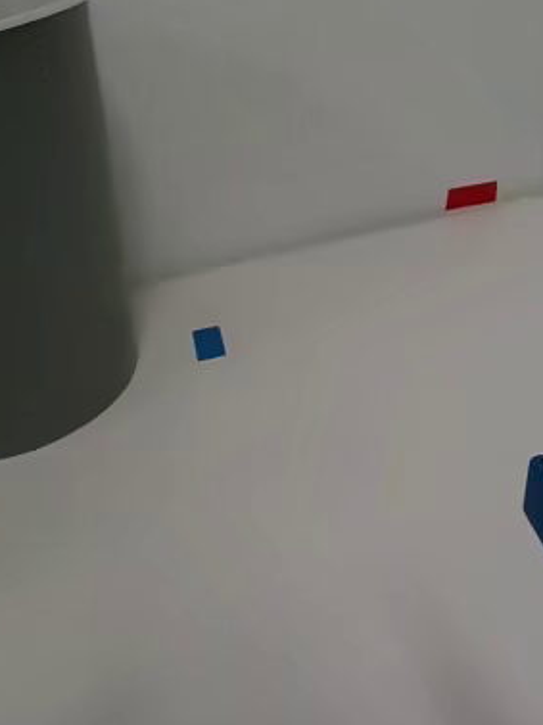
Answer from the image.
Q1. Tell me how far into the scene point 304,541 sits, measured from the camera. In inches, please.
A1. About 14.1 in from the camera.

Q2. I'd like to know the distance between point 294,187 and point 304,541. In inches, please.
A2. ~12.2 in

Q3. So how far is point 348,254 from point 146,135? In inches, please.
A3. The distance is about 7.0 in.

